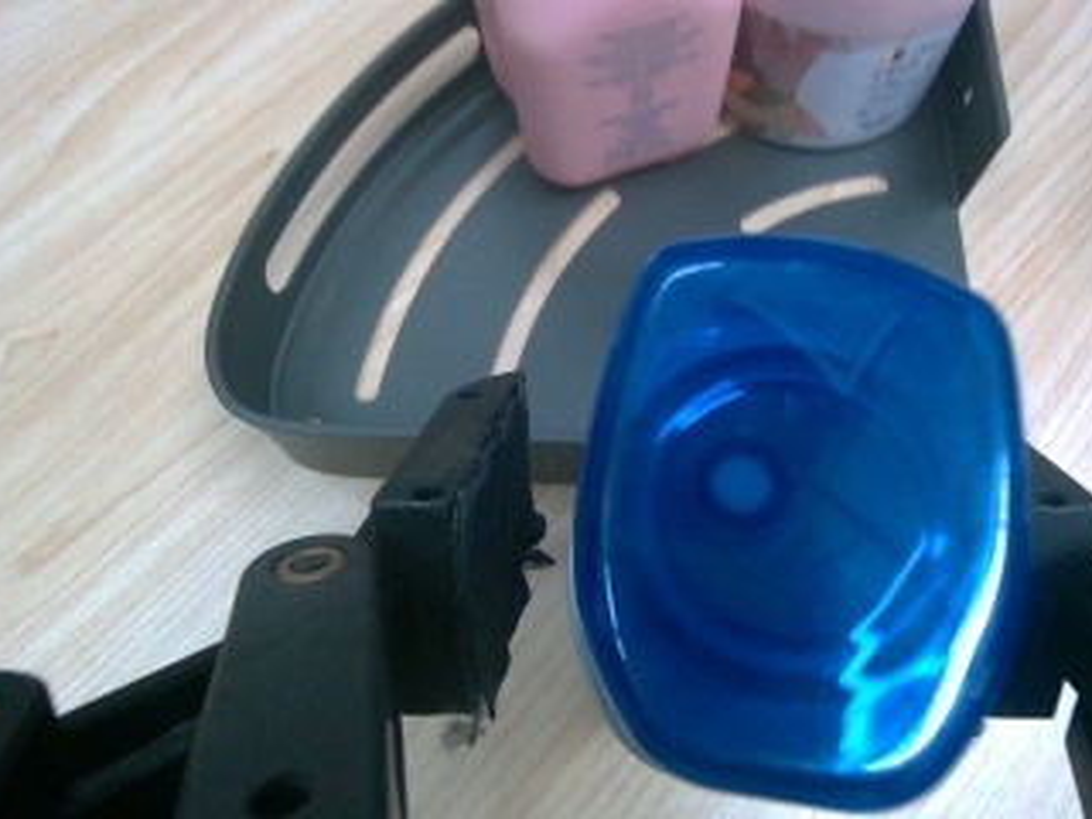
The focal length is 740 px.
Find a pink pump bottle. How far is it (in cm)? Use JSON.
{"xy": [612, 66], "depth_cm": 20.2}
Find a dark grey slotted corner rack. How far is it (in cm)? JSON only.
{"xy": [284, 336], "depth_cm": 22.9}
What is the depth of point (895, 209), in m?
0.254
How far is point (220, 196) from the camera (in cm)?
25.4
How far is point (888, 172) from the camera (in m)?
0.260
